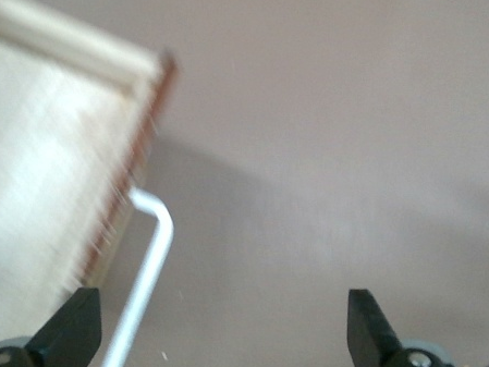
For the fingers to line up with the handle, the hand should shift 0.090 metres to the left.
The approach depth from the fingertips to the handle is about 0.216 metres.
